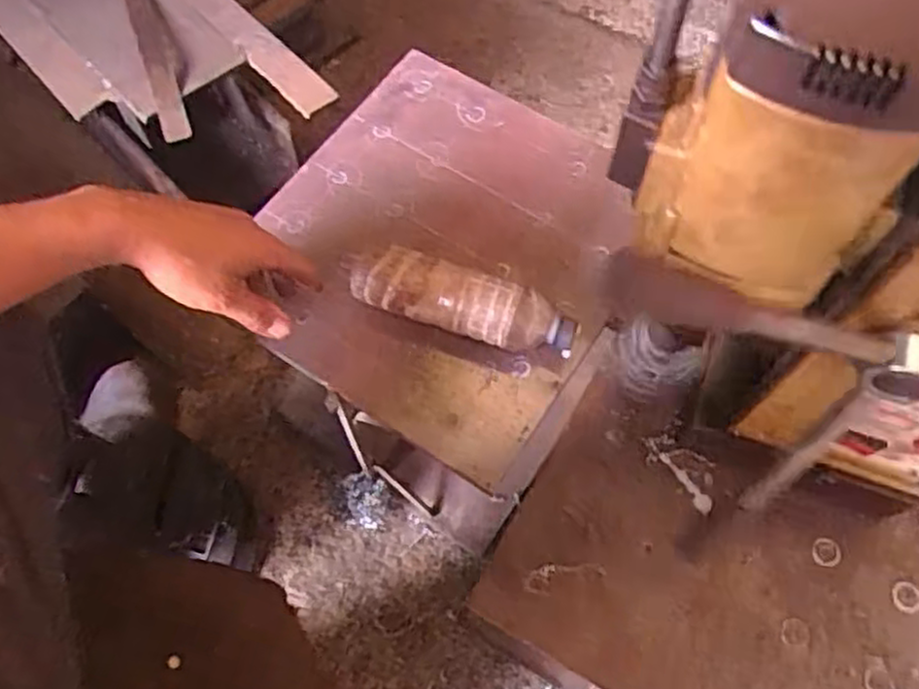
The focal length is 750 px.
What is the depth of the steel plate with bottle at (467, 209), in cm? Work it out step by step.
Opposite edges: (260, 209), (574, 407)
Actual size ≈ 39.1 cm
Size in pixels = √((574 − 260)² + (407 − 209)²) = 371 px
Distance from the camera = focal length × actual size / size in pixels = 750 × 39.1 / 371 = 79.0 cm
